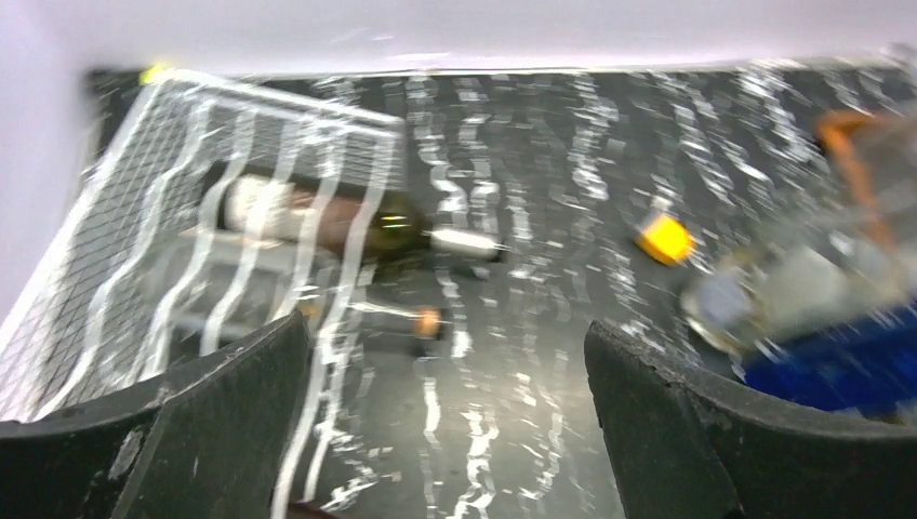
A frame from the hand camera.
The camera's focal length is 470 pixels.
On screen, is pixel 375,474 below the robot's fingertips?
yes
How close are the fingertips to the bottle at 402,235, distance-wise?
29.8 centimetres
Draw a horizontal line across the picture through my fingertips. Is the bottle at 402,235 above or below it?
above
